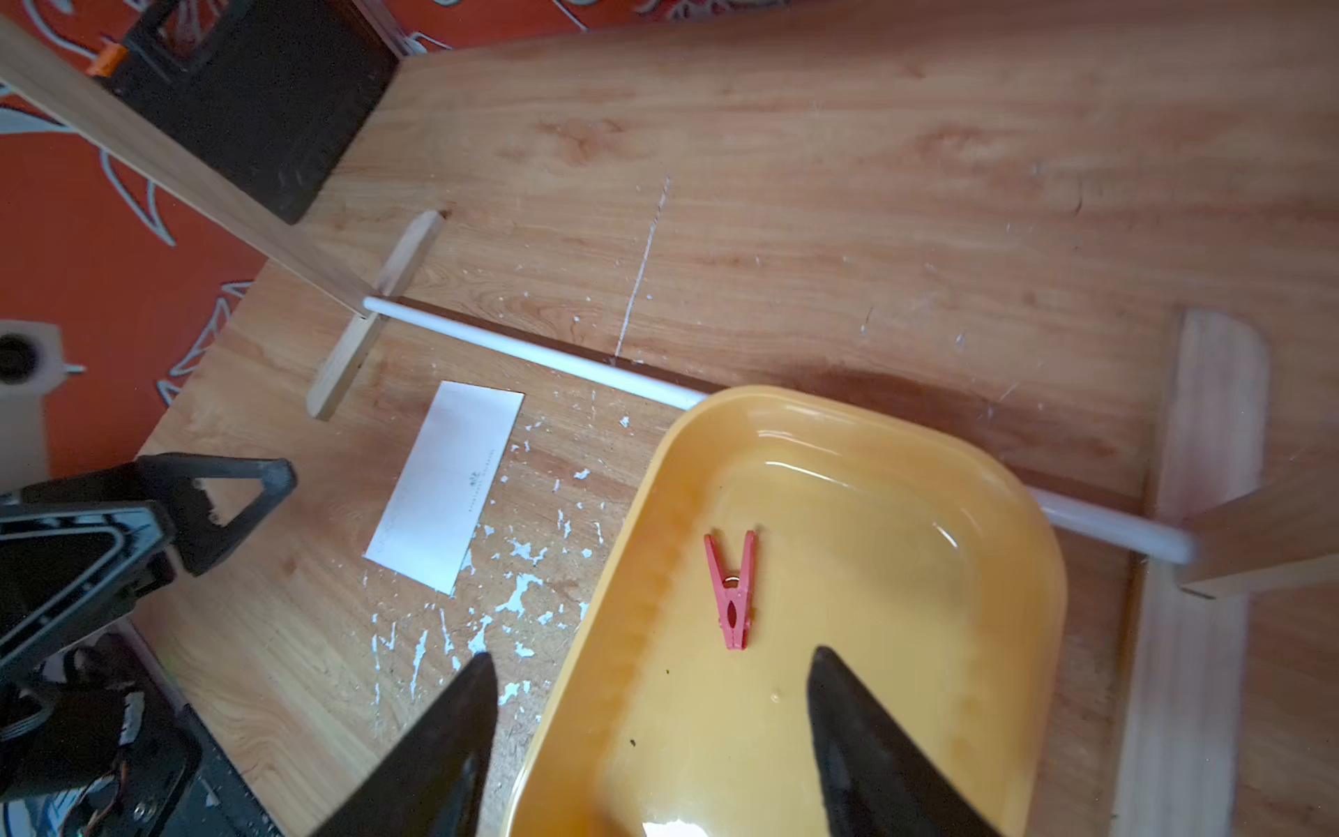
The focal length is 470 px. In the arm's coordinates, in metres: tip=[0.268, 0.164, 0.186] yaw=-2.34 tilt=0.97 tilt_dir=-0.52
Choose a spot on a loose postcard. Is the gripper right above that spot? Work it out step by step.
Loose postcard: pixel (452, 482)
Where the gripper would land: (772, 666)
Offset right in the picture ≈ -0.231 m
Offset up in the picture ≈ 0.117 m
Picture right, in the arm's axes = (cos(yaw), sin(yaw)) = (cos(-2.34), sin(-2.34)) = (-0.696, -0.718)
Picture up, in the arm's axes = (-sin(yaw), cos(yaw)) = (0.718, -0.696)
Move = offset right × picture right + offset up × picture up = -0.231 × (-0.696, -0.718) + 0.117 × (0.718, -0.696) = (0.245, 0.084) m
Target = tip + move = (0.268, 0.164) + (0.245, 0.084) = (0.513, 0.248) m
Distance to move = √(0.245² + 0.084²) = 0.259 m
Lined up (within 0.02 m)? 0.259 ≥ 0.02, so no
